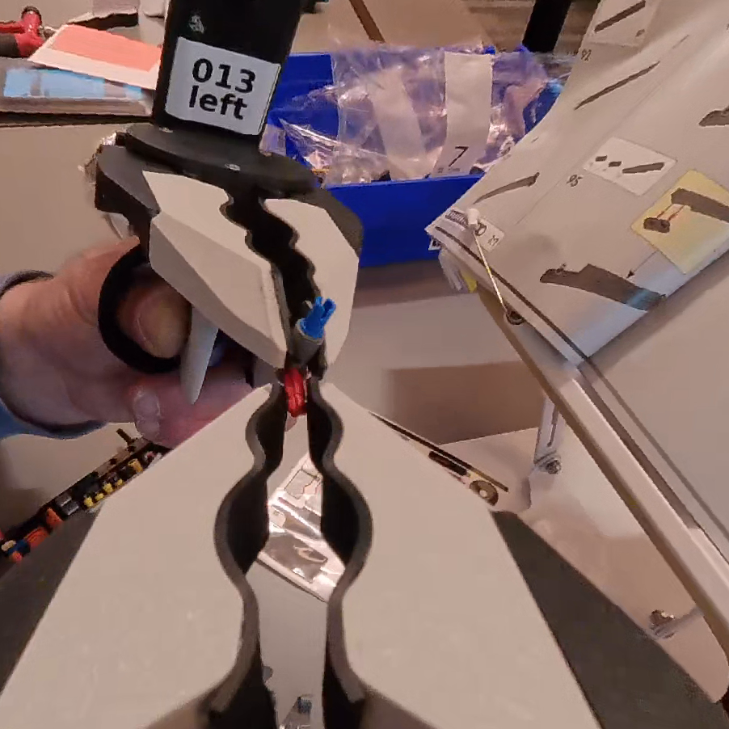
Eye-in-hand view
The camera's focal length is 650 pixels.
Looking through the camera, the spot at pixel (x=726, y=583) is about 284 mm away.
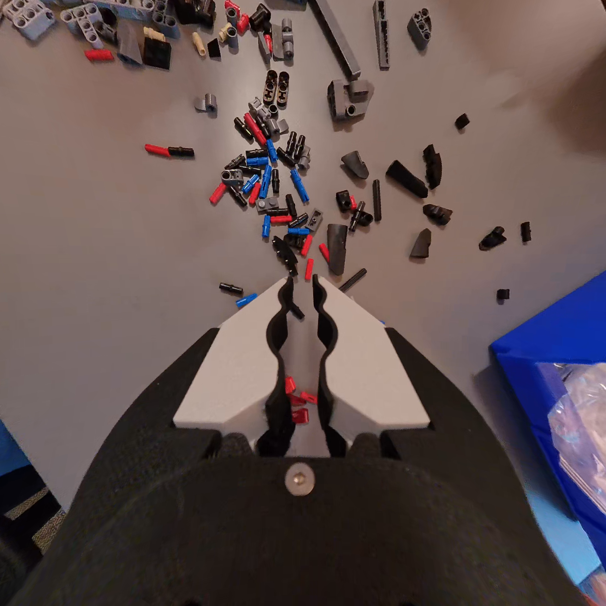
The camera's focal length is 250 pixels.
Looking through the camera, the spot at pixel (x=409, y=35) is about 205 mm away.
